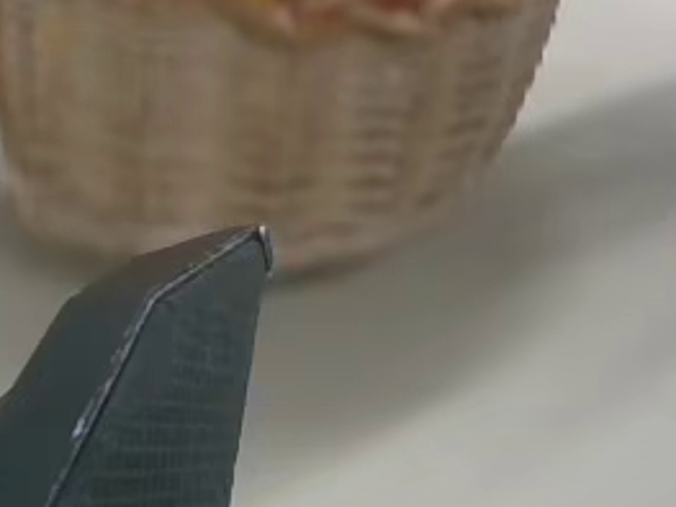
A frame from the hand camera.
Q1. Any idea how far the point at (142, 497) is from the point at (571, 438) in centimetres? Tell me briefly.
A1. They're about 21.7cm apart.

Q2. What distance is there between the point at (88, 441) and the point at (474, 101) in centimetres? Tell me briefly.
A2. Around 21.1cm.

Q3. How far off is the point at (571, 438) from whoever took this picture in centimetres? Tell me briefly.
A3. Maybe 27.3cm.

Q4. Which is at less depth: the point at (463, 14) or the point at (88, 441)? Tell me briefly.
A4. Looks like the point at (88, 441).

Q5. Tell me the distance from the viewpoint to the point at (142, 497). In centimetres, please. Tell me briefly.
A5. Estimated at 7.3cm.

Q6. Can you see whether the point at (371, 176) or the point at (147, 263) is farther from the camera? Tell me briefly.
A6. The point at (371, 176) lies farther out.

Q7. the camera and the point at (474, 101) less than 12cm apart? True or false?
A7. false

